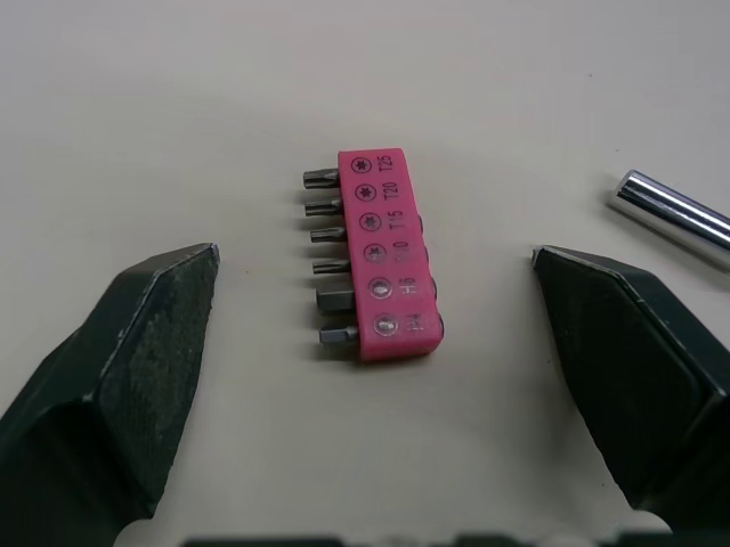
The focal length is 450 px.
depth from camera for pixel <512, 334>
Report lengths in inches. Number only.
3.8
Which of pixel <439, 344> or pixel <127, 511> is the shorter distance from the camera?
pixel <127, 511>
Is it more than 1.4 inches from the camera to pixel <648, 494>?
yep
Tell me how far into the scene pixel <392, 426> sits, measured from the camera. Report lengths in inches. Number only.
3.5
What distance is pixel <365, 468> from the camera at? Report lengths in inches. Number only.
3.4
Estimate how far from the lens pixel <121, 488> is. Report lengths in inches. Number only.
2.4
